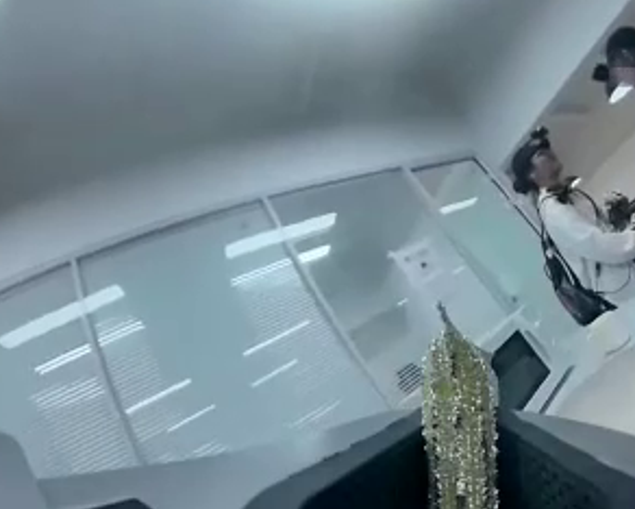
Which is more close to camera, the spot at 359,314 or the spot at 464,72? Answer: spot at 359,314
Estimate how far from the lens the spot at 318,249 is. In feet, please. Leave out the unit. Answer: 6.6
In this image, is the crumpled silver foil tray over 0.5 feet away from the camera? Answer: Not in the image
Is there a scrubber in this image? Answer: Yes
